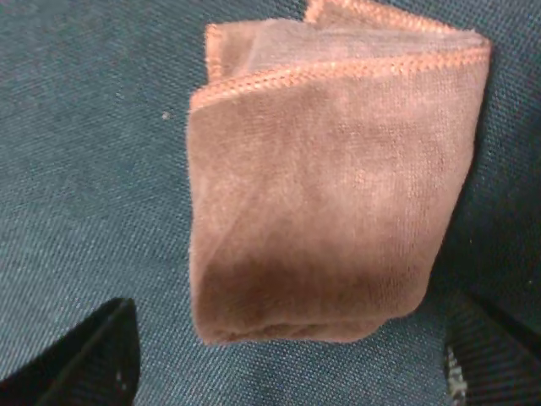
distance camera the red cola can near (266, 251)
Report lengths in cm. red cola can not found
Where in the image do you see a rag, and how far from the camera (in cm)? (330, 186), 16 centimetres
